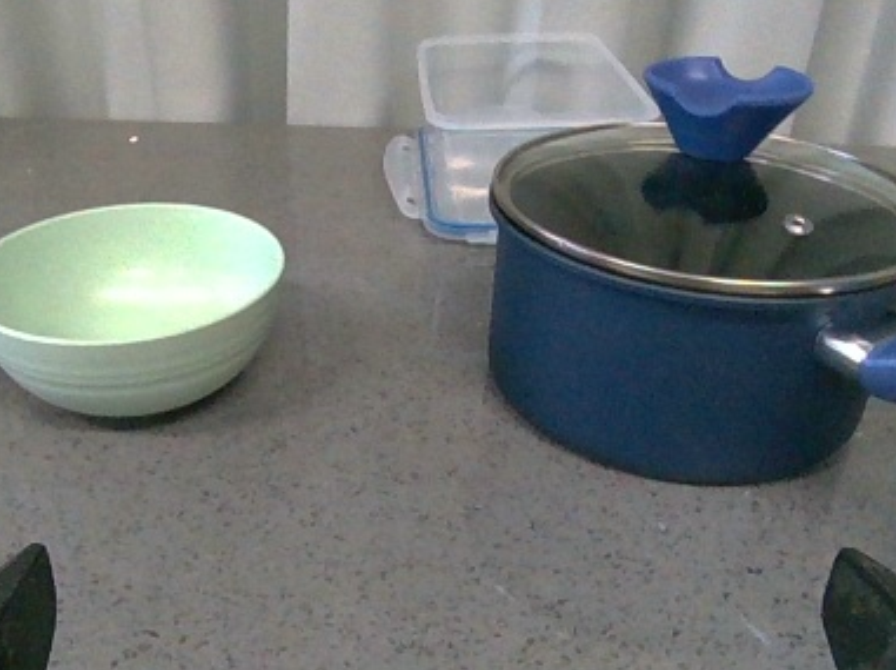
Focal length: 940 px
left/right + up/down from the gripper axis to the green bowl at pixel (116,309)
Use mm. left 117 millimetres / down 131 millimetres
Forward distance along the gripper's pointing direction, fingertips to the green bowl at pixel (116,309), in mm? approx. 320 millimetres
